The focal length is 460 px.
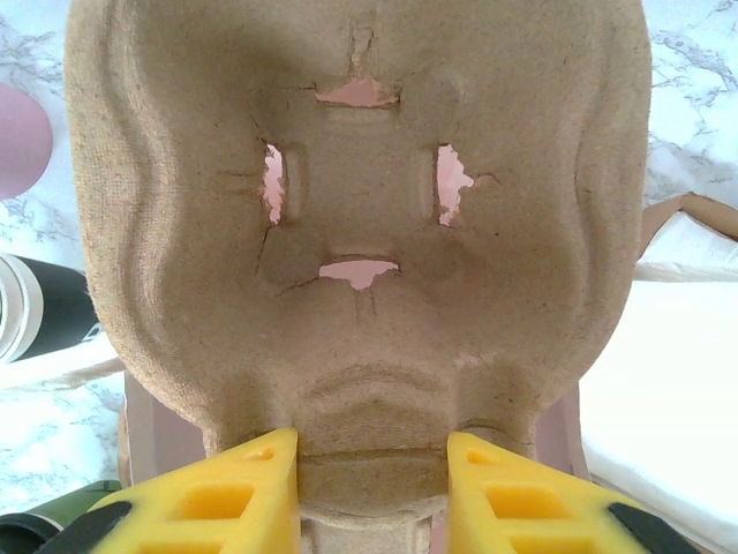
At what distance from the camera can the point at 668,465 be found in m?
0.327

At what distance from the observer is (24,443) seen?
1.329 feet

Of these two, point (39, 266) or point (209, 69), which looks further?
point (39, 266)

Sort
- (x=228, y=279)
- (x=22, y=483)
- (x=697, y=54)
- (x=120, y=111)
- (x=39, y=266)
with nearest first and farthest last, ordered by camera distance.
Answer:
1. (x=120, y=111)
2. (x=228, y=279)
3. (x=39, y=266)
4. (x=697, y=54)
5. (x=22, y=483)

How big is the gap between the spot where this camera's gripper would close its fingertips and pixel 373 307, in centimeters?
3.1

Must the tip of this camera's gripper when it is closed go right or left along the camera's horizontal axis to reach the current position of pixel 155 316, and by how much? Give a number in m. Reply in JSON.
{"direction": "left", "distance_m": 0.039}

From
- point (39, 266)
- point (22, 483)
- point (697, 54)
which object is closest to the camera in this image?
point (39, 266)

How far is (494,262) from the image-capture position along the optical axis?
3.95 inches

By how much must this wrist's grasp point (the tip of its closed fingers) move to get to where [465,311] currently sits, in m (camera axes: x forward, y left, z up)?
(0.009, -0.021, 0.029)

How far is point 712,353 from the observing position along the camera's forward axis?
12.82 inches

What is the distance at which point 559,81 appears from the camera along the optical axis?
82 mm

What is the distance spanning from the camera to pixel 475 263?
10.4 cm

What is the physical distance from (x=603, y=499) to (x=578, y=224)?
0.047 m

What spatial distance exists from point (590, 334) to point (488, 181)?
0.038 meters

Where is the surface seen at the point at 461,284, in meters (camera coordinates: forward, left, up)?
(0.106, -0.022, -0.001)

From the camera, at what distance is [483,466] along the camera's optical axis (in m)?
0.075

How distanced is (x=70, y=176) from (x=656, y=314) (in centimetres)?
50.7

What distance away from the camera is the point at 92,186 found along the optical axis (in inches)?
2.96

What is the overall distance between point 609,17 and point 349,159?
0.186 ft

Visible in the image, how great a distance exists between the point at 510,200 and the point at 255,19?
0.200 ft

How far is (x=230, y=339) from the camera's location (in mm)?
92

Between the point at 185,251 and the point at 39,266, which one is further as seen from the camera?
the point at 39,266

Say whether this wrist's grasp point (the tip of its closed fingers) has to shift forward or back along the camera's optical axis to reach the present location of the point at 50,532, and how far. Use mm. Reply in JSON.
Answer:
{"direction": "forward", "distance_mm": 192}

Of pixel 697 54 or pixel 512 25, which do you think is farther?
pixel 697 54

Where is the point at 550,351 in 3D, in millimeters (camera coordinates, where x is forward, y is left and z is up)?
(90, -36, -14)

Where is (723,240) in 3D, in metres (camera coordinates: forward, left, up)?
(0.328, -0.259, 0.029)

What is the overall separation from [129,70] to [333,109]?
0.144 feet
